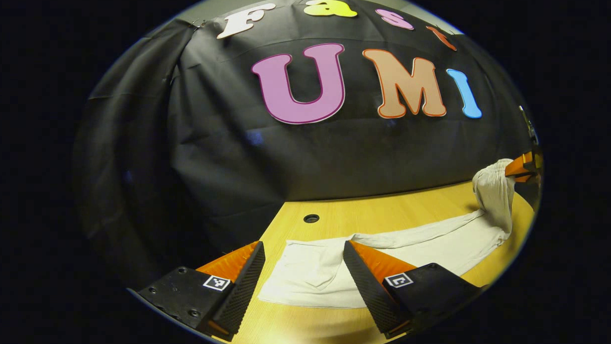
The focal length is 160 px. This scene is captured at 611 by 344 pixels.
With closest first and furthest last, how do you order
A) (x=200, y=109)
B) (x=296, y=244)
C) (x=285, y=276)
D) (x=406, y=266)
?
(x=406, y=266), (x=285, y=276), (x=296, y=244), (x=200, y=109)

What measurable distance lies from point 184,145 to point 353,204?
712 millimetres

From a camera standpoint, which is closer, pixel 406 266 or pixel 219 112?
pixel 406 266

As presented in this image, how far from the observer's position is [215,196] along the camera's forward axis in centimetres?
58.0

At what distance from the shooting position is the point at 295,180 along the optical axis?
1.894 feet

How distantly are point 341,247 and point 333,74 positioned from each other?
21.68 inches

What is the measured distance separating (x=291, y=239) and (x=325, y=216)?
0.147m

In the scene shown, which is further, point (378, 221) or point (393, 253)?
point (378, 221)

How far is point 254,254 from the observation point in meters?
0.108

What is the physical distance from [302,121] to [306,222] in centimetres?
35.9

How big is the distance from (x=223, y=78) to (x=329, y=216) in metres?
0.670

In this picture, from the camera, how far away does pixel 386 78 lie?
38.5 centimetres

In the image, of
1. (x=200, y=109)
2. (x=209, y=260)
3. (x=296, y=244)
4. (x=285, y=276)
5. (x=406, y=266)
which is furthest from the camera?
(x=209, y=260)

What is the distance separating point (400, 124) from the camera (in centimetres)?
44.5

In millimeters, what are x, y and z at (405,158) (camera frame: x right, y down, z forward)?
(359, -57, 492)

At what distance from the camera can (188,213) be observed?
0.554 metres

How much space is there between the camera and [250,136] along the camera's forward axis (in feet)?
1.685

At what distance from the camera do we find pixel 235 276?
74 millimetres

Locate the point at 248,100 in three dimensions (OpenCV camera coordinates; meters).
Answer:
(-0.193, -0.274, 0.464)

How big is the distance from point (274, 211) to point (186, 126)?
54.8 cm

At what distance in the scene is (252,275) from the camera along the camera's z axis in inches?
3.55

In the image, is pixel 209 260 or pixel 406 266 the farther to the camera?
pixel 209 260

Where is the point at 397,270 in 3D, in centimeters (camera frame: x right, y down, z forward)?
(6.2, 7.3, 7.3)
